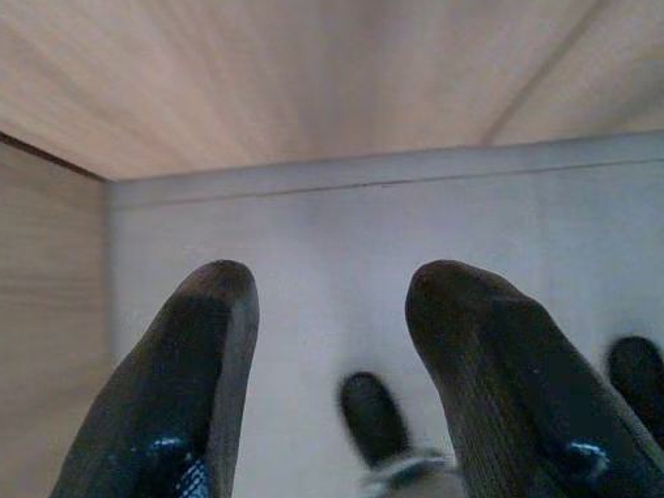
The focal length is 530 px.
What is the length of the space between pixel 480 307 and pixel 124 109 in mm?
439

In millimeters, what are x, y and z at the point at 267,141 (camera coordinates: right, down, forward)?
(-71, -117, 577)

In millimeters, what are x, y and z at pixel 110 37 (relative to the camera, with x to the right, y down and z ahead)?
(-138, -132, 322)

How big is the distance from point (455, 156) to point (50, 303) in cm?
50.7

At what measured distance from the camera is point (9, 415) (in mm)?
466

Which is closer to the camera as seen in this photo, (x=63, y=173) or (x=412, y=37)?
(x=412, y=37)

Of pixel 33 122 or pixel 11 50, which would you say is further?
pixel 33 122

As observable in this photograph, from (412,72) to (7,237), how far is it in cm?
39.0

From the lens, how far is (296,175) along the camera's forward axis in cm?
69.4

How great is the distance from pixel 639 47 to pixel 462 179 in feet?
0.96

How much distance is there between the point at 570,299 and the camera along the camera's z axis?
2.202ft

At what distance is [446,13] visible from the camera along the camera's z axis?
0.33 meters

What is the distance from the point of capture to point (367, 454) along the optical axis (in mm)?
657

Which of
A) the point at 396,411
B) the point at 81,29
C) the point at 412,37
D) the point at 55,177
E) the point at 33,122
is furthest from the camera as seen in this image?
the point at 396,411

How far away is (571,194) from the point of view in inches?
26.76

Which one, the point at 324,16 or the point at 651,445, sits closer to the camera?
the point at 651,445

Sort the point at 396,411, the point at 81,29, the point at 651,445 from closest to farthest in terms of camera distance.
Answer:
the point at 651,445, the point at 81,29, the point at 396,411

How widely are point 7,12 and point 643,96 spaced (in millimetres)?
532

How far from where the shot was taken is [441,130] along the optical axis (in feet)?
1.91

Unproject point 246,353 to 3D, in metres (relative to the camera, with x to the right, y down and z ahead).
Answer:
(-0.014, 0.017, 0.085)

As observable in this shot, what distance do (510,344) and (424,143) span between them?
585 mm

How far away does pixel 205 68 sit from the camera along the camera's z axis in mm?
380

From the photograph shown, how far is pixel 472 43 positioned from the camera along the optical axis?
0.38m
